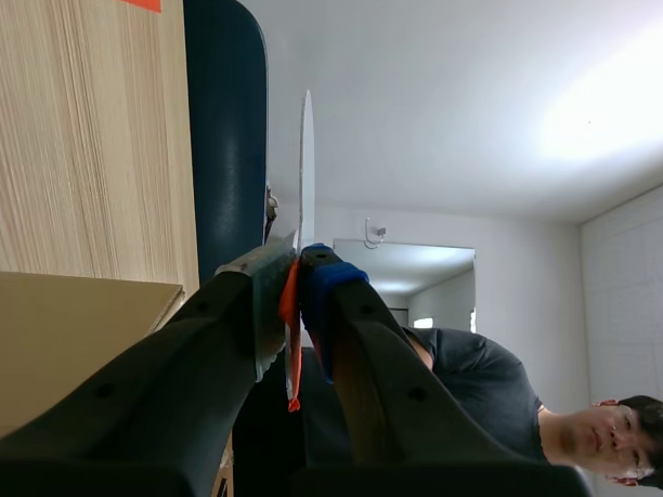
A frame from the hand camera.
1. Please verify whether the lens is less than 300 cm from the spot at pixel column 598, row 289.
Yes.
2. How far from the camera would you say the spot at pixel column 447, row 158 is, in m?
~1.927 m.
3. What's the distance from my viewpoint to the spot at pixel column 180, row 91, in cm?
~46.4 cm.
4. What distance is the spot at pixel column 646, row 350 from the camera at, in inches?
~77.7 in.
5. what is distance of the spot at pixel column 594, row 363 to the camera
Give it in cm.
~230.4 cm.
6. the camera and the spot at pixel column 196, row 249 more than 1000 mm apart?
No.
